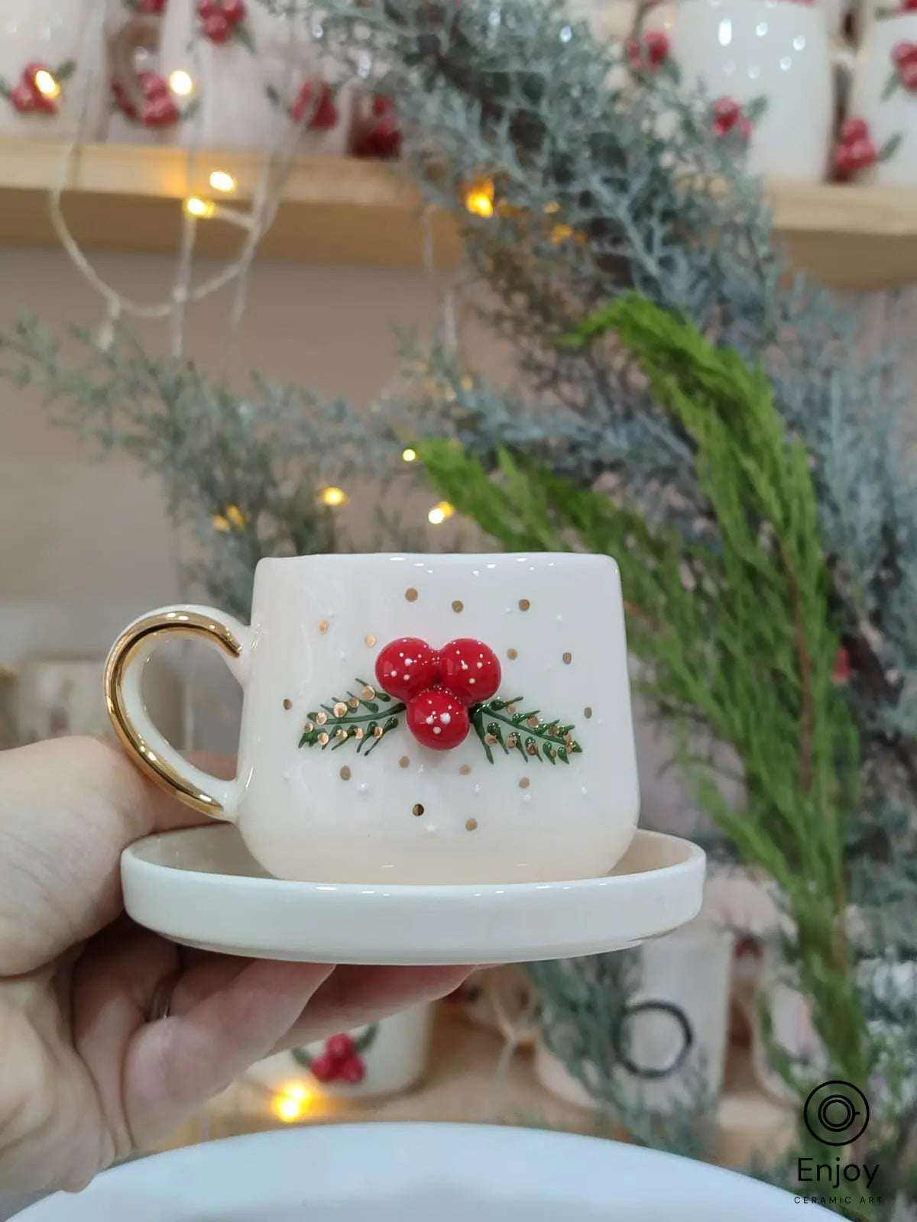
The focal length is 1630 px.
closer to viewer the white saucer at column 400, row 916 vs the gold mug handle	white saucer
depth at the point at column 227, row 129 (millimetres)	551
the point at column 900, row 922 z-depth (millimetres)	449
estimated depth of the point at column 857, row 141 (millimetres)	572
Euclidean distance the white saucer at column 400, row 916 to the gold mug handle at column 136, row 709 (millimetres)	111
